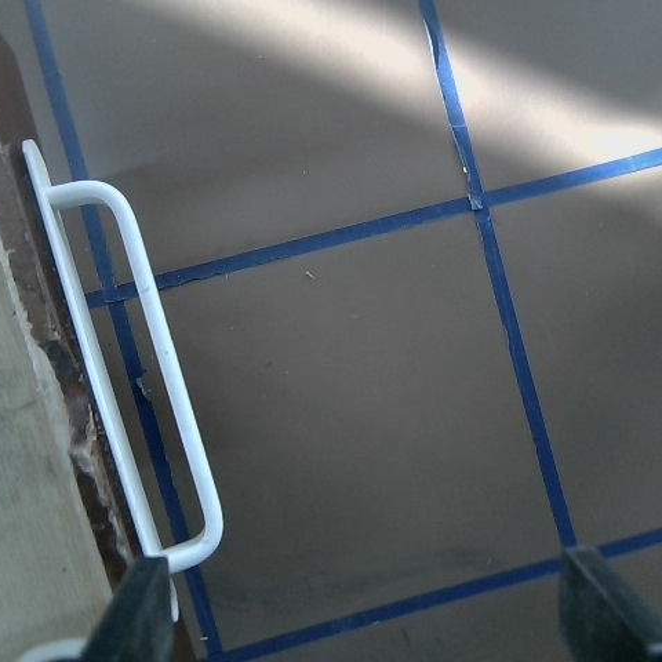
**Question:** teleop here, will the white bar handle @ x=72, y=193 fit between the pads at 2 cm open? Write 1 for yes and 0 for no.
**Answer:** 0

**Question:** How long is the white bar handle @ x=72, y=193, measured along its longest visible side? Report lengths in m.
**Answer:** 0.16 m

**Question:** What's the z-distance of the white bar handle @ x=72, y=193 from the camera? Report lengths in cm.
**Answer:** 25 cm

